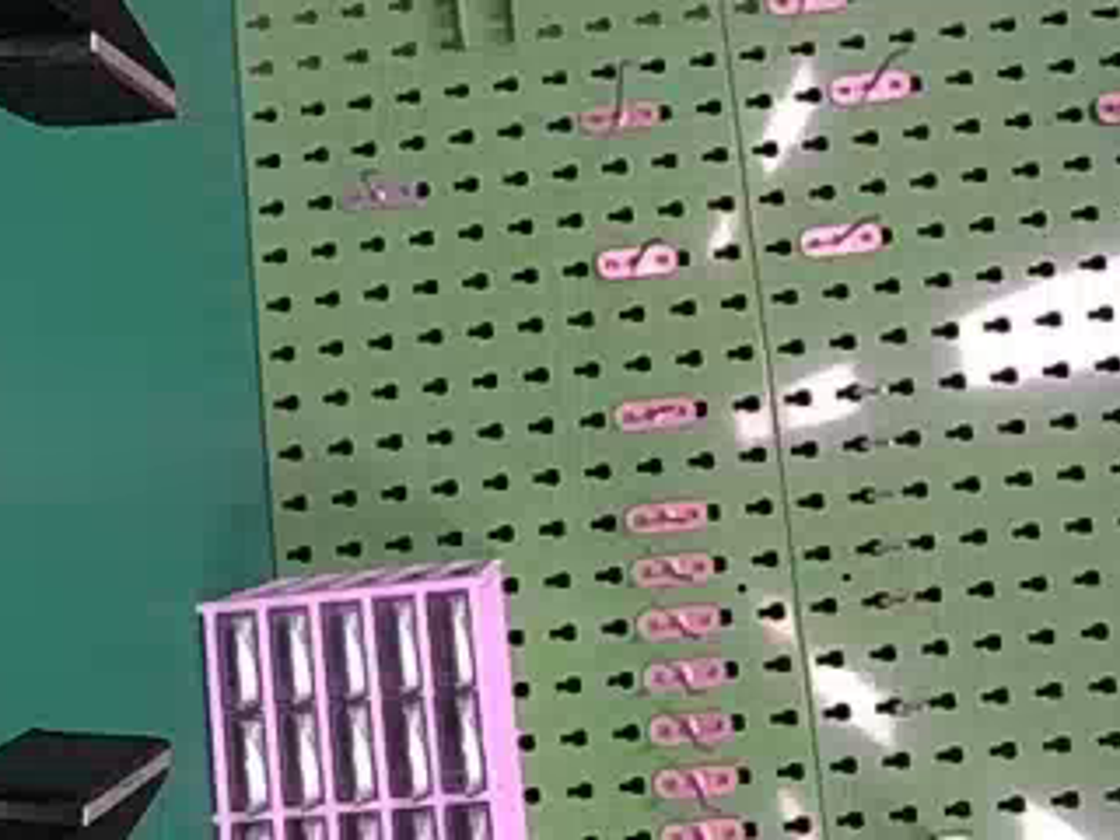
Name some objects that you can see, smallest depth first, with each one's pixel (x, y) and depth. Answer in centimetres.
pink plastic drawer cabinet: [362, 705]; 57.0 cm
pink pegboard hook: [705, 785]; 70.5 cm
pink pegboard hook: [708, 729]; 70.9 cm
pink pegboard hook: [698, 673]; 71.3 cm
pink pegboard hook: [694, 621]; 71.6 cm
pink pegboard hook: [687, 568]; 71.9 cm
pink pegboard hook: [680, 516]; 72.2 cm
pink pegboard hook: [680, 411]; 73.0 cm
pink pegboard hook: [866, 236]; 73.2 cm
pink pegboard hook: [652, 260]; 73.6 cm
pink pegboard hook: [617, 117]; 73.9 cm
pink pegboard hook: [883, 85]; 74.3 cm
pink pegboard hook: [372, 194]; 75.6 cm

